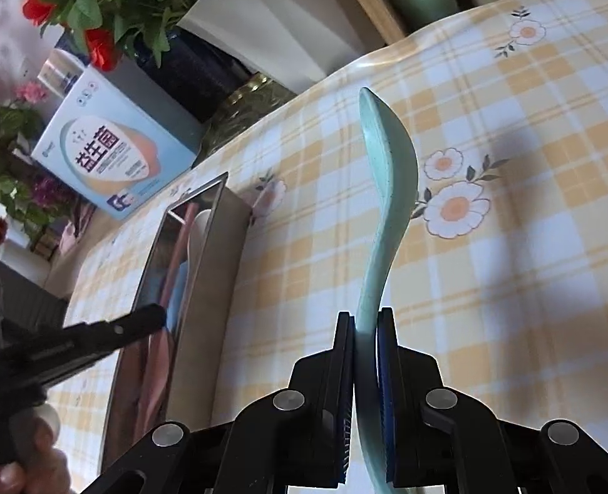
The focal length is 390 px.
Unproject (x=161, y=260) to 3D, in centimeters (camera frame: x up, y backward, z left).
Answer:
(-1.3, -34.8, 13.5)

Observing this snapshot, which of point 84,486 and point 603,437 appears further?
point 84,486

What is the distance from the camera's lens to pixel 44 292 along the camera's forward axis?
0.79 metres

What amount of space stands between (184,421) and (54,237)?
124.2 centimetres

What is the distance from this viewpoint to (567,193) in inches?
6.44

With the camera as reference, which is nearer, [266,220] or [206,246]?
[206,246]

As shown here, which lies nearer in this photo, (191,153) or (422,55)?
(422,55)

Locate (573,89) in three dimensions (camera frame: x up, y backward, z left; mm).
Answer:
(102, -188, -169)

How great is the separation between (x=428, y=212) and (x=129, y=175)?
0.56 m

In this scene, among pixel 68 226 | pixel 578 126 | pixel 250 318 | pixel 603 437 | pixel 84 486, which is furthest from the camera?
pixel 68 226

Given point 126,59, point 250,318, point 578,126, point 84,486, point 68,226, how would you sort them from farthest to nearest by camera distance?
point 68,226 > point 126,59 > point 84,486 > point 250,318 > point 578,126

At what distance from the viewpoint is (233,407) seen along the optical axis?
23.8 centimetres

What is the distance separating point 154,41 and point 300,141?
18.7 cm

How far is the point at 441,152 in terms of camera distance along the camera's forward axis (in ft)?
0.77

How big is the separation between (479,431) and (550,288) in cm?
11.4

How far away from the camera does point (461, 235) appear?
195 mm

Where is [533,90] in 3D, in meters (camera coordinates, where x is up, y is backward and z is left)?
(0.105, -0.209, -0.150)

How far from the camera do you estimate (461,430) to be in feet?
0.22

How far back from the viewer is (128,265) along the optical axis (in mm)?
489

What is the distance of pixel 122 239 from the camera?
0.56 metres

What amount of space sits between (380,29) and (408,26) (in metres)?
0.04

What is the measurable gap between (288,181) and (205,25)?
0.575ft

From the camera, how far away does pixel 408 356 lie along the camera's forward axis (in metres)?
0.10
